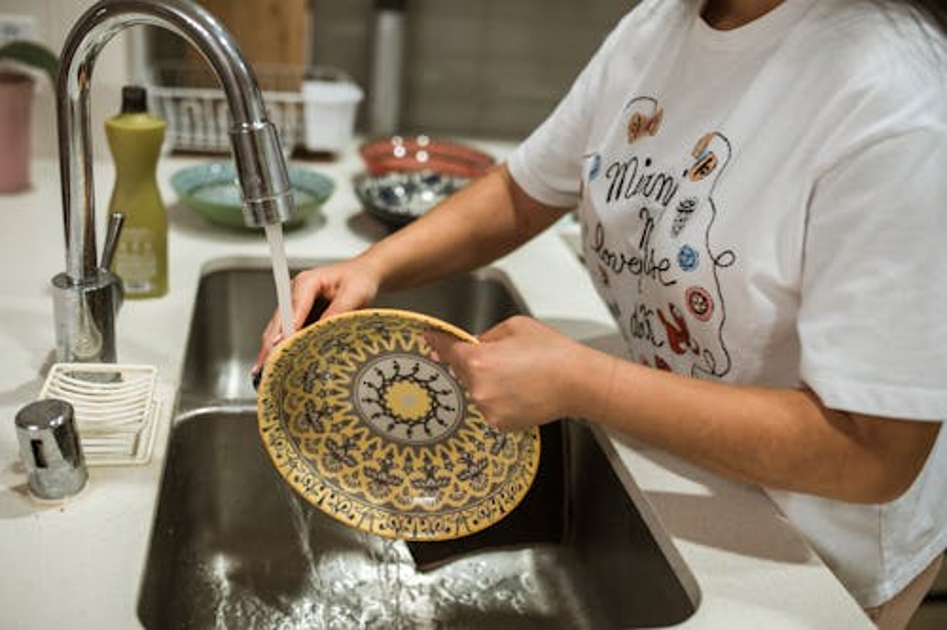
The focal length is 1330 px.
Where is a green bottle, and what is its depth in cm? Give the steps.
Position in the image: (139, 195)
Edge pixels: (131, 86), (146, 296)
Apparent span = sqrt((146 - 131)^2 + (296 - 86)^2) = 211 px
Actual span ≈ 21.8 cm
Depth = focal length * actual span / apparent span = 1330 * 21.8 / 211 = 137.4 cm
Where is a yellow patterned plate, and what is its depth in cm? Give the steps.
Position in the image: (389, 430)
Edge pixels: (271, 356), (512, 509)
Apparent span = sqrt((512 - 271)^2 + (509 - 356)^2) = 285 px
Actual span ≈ 25.8 cm
Depth = focal length * actual span / apparent span = 1330 * 25.8 / 285 = 120.4 cm
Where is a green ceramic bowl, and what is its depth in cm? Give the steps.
Position in the image: (226, 193)
Edge pixels: (175, 190), (330, 195)
Apparent span = sqrt((330 - 175)^2 + (195 - 190)^2) = 155 px
Actual span ≈ 19.5 cm
Depth = focal length * actual span / apparent span = 1330 * 19.5 / 155 = 167.3 cm
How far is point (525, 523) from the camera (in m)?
1.355
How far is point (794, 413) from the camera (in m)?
1.061
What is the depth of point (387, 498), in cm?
118.6
